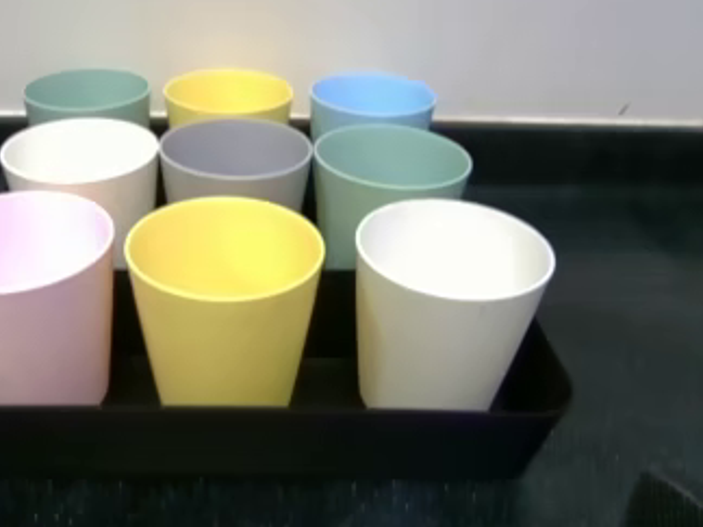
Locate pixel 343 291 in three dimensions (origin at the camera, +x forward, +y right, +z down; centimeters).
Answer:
(32.2, -0.4, 1.3)

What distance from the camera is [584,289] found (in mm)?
421

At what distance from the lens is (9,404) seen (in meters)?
0.258

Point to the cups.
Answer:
(220, 296)

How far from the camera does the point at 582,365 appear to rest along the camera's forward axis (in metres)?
0.364

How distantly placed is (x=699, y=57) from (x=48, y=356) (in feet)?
1.515

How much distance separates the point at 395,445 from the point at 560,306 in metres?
0.169

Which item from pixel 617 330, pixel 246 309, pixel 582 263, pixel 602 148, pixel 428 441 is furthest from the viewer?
pixel 602 148

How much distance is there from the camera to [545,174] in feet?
1.688

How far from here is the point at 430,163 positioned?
1.199 ft

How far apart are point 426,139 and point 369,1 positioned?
13.7 cm

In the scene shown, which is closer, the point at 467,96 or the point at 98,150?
the point at 98,150

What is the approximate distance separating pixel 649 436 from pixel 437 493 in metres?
0.106

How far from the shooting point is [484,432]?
0.898 ft

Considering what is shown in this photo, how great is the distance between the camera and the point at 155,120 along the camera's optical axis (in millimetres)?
455

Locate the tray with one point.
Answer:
(228, 439)

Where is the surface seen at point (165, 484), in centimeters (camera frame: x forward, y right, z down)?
(27.2, -7.4, 8.9)

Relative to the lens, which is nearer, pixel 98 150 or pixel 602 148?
pixel 98 150

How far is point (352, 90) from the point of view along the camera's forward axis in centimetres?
43.8
